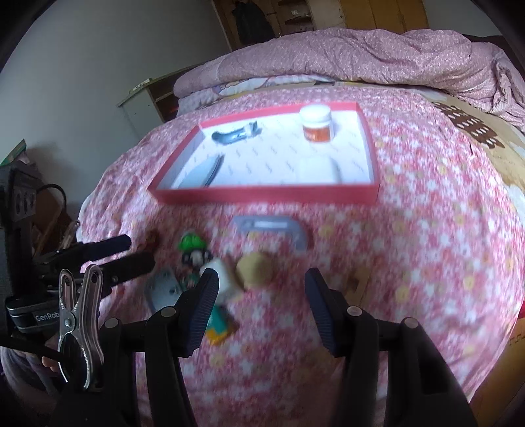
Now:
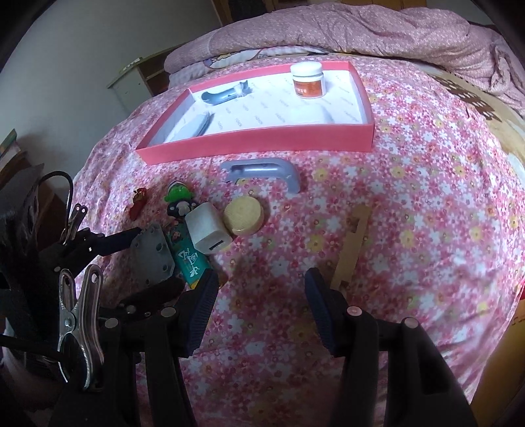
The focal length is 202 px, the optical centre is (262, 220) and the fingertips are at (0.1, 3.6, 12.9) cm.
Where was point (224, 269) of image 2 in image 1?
[236, 318]
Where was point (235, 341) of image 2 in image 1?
[245, 380]
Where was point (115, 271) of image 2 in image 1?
[130, 309]
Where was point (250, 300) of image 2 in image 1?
[259, 347]
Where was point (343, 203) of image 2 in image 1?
[346, 261]
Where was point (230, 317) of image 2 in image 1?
[241, 360]
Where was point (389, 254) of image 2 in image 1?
[385, 309]
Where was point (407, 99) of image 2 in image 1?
[412, 144]
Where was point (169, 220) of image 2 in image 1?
[183, 267]
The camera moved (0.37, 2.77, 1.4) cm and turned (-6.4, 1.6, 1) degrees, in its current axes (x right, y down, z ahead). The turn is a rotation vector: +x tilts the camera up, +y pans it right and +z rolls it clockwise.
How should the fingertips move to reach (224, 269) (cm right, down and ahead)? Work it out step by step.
In image 1: (236, 318)
Lens distortion: too large to triangulate
Depth: about 14.7 cm
Right of the camera = (x - centre x) * depth / focal length = (224 - 262) * 14.7 / 202 = -2.8 cm
Down from the camera = (y - centre y) * depth / focal length = (269 - 220) * 14.7 / 202 = 3.6 cm
Offset = (right, down, depth) - fingertips = (-2.8, 3.6, 14.7) - (0.1, 3.6, 12.9) = (-2.9, 0.0, 1.8) cm
Would the fingertips close on that exact spot? no
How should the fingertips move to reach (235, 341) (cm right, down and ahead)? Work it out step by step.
In image 1: (245, 380)
Lens distortion: too large to triangulate
Depth: about 11.7 cm
Right of the camera: about -1.8 cm
Down from the camera: about 8.0 cm
Offset = (right, down, depth) - fingertips = (-1.8, 8.0, 11.7) - (0.1, 3.6, 12.9) = (-1.9, 4.4, -1.2) cm
Would the fingertips close on that exact spot? no
